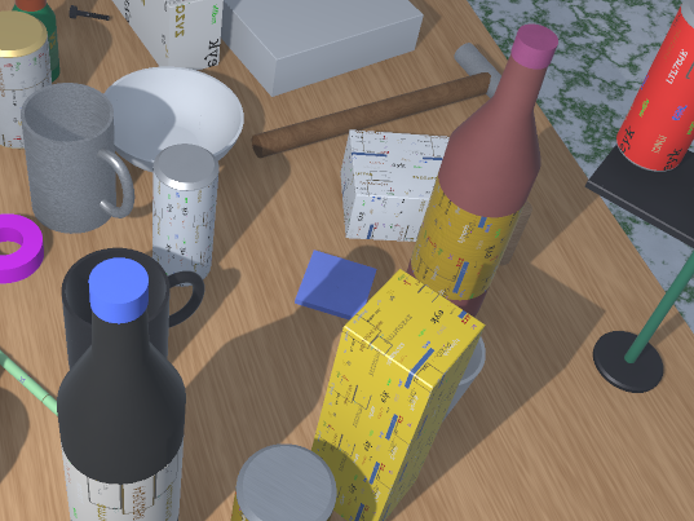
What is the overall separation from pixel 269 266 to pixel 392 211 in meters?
0.13

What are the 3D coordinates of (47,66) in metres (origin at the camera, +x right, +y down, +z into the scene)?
(-0.279, -0.181, 0.906)

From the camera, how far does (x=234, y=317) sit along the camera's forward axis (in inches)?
34.18

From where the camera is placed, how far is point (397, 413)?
631 millimetres

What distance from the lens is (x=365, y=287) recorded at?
90.4cm

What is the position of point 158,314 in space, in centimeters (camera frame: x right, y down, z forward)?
(-14.3, 4.1, 74.3)

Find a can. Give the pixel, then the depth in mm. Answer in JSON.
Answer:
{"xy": [685, 80], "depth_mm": 692}

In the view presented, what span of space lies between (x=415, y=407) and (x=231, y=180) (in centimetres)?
42.7

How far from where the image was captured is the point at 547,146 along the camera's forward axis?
1080mm

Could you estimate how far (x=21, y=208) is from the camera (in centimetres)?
90.8

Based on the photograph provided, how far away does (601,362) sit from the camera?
2.921 ft

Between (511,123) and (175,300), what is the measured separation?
337 millimetres

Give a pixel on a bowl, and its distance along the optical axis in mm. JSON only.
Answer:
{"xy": [172, 114], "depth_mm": 1009}

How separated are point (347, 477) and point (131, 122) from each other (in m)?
0.46

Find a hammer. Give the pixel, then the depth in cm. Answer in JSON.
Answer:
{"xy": [385, 107], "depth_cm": 104.3}

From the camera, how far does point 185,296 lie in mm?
874

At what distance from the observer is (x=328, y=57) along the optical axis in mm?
1069
